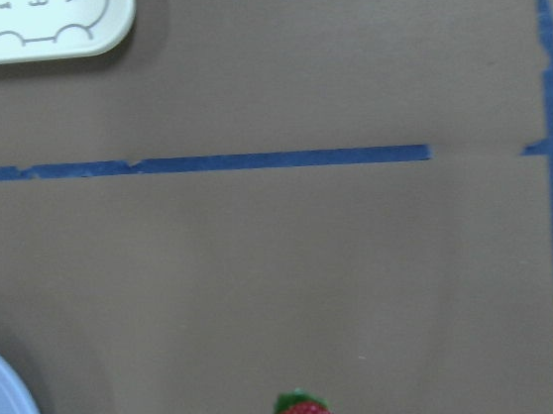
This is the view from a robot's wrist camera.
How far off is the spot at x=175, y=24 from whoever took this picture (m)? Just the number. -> 0.303
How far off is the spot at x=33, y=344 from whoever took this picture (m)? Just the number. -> 0.308
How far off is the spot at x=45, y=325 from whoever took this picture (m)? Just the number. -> 0.308
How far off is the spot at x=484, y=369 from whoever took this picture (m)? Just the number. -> 0.277
